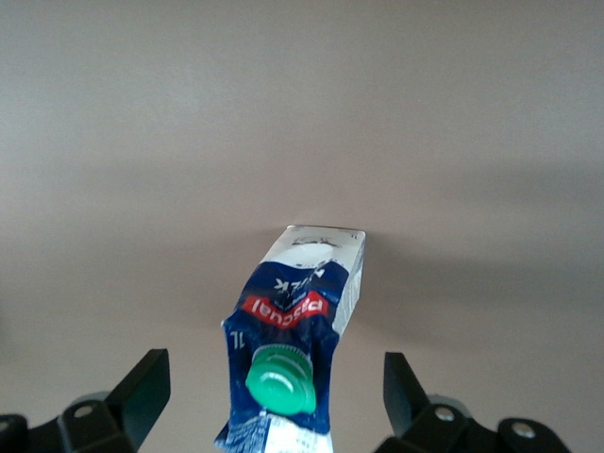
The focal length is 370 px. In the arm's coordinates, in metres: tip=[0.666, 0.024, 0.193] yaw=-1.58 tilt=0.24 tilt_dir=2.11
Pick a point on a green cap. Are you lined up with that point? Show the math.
Green cap: at (279, 377)
Going straight down, the gripper lands at: (281, 358)
Error right in the image ≈ 0.000 m
Error up in the image ≈ -0.007 m
Image right, in the arm's axes = (cos(yaw), sin(yaw)) = (cos(-1.58), sin(-1.58)) = (-0.009, -1.000)
Image up, in the arm's axes = (-sin(yaw), cos(yaw)) = (1.000, -0.009)
Move = error right × image right + error up × image up = 0.000 × (-0.009, -1.000) + (-0.007) × (1.000, -0.009) = (-0.007, 0.000) m
Goal = tip + move = (0.666, 0.024) + (-0.007, 0.000) = (0.659, 0.024) m
Distance to move = √((-0.007)² + 0.000²) = 0.007 m
Lined up (within 0.02 m)? 0.007 < 0.02, so yes
